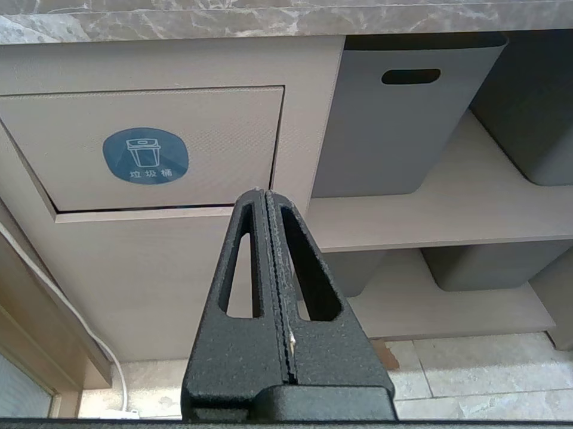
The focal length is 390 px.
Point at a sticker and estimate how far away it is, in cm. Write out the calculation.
Pixel: (143, 151)
Edges: (104, 156), (187, 156)
Size in pixels = 187 - 104 = 83 px
Real size: about 9.9 cm
Depth = focal length * real size / size in pixels = 390 * 9.9 / 83 = 46.5 cm
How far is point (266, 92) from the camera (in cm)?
40.8
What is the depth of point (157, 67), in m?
0.376
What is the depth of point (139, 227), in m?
0.568
